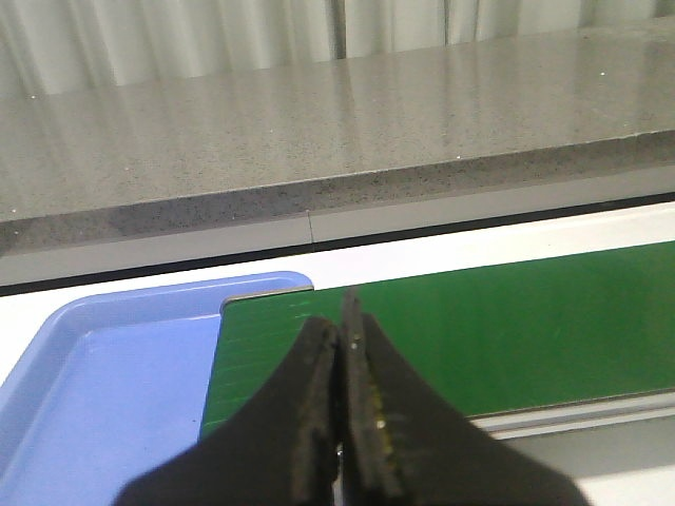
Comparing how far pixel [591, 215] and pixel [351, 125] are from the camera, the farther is pixel [351, 125].
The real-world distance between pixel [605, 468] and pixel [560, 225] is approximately 32.5 centimetres.
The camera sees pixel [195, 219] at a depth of 58.8 centimetres.
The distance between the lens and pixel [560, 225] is 61.3 centimetres.
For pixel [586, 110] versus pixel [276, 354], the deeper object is pixel [586, 110].
